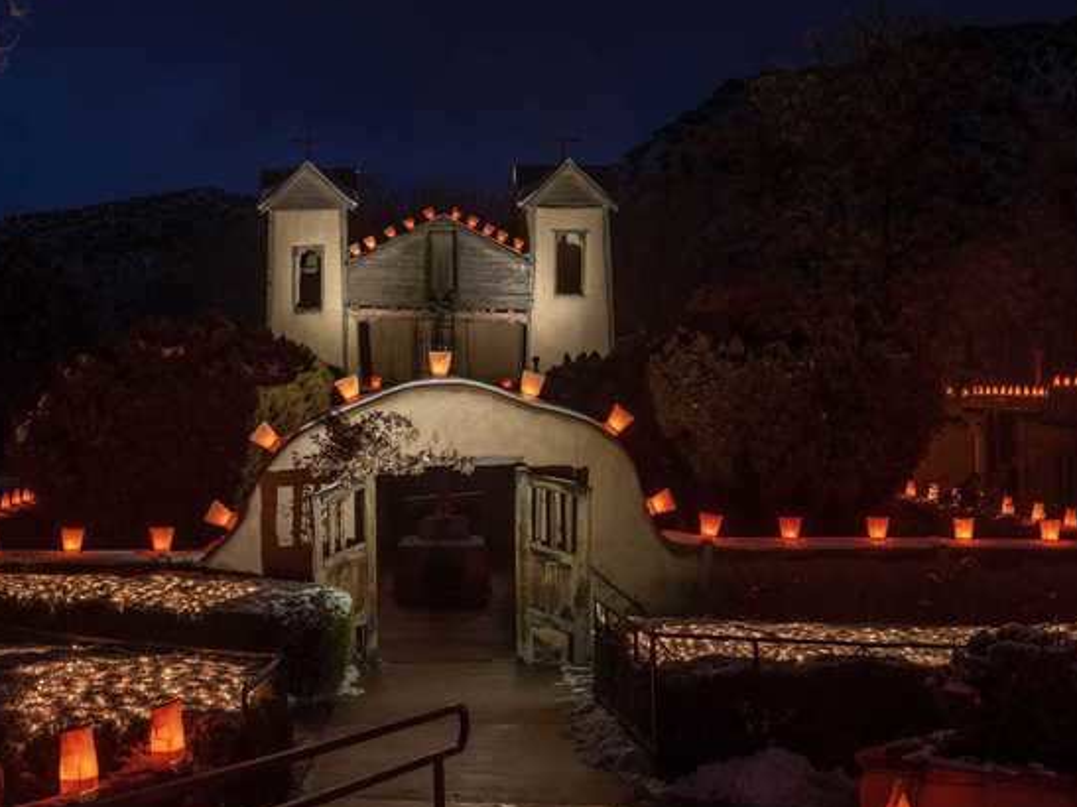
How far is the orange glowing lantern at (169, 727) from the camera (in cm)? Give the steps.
Edge pixels: (169, 700), (169, 762)
Real size ≈ 38.7 cm
Size in the image = 762 - 700 = 62 px
Focal length ≈ 1400 px
Depth = focal length · real size / size in the image = 1400 · 38.7 / 62 = 873.9 cm
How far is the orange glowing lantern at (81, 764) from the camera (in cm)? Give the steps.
Edge pixels: (76, 727), (79, 793)
Real size ≈ 38.8 cm
Size in the image = √((79 - 76)² + (793 - 727)²) = 66 px
Depth = focal length · real size / size in the image = 1400 · 38.8 / 66 = 823.0 cm
